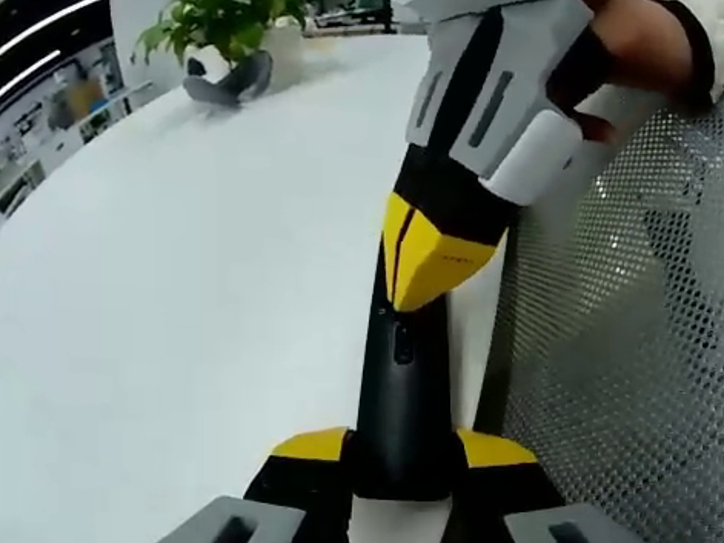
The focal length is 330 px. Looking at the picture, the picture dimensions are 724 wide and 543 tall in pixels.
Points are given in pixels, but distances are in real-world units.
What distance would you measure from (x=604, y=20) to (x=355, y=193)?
0.21 m

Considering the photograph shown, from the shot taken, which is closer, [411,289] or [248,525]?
[248,525]

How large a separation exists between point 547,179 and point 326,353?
0.12 meters

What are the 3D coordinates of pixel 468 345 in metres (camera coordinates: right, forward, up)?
(0.051, 0.151, -0.037)

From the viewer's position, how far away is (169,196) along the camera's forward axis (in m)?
0.29

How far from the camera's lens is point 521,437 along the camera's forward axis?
118 mm

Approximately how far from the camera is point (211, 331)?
17.2cm

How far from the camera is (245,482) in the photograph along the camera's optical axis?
0.11 metres

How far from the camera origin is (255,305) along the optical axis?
183mm

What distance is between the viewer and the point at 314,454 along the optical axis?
0.282ft

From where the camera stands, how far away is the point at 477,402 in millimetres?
130

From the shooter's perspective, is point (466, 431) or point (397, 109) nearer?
point (466, 431)

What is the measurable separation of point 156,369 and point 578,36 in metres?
0.24

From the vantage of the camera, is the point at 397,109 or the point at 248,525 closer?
the point at 248,525

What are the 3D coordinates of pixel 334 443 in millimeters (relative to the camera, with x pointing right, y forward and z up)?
(-10, 92, -54)

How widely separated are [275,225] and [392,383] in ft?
0.52

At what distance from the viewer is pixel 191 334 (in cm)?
17.2
